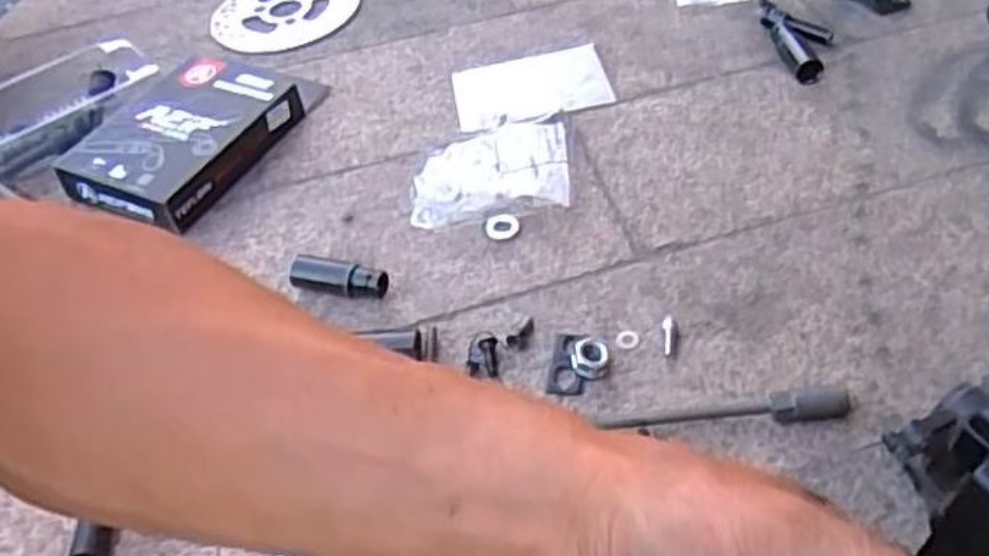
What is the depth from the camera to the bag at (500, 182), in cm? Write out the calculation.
Edge pixels: (411, 190), (570, 162)
Actual size across the view ≈ 14.3 cm
Size in pixels = √((570 - 411)² + (190 - 162)²) = 161 px
Focal length ≈ 870 px
Depth = focal length × actual size / size in pixels = 870 × 14.3 / 161 = 77.3 cm
